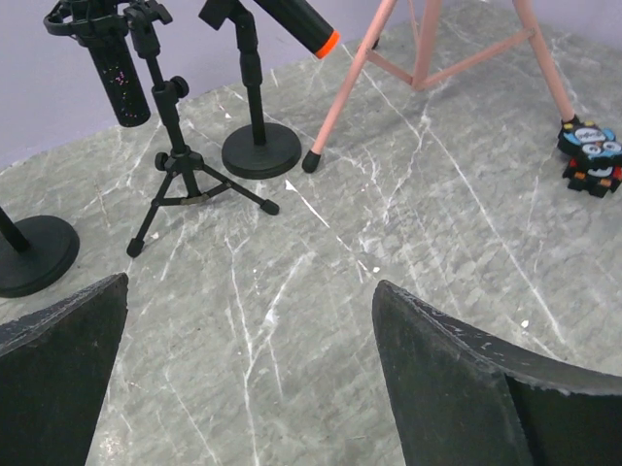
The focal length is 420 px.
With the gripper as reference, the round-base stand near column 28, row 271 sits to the left.
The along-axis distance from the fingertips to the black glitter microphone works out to 0.305 meters.
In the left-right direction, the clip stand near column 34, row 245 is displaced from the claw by 0.269 meters left.
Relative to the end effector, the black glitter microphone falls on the left.
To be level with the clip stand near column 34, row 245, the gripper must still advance 0.218 meters.
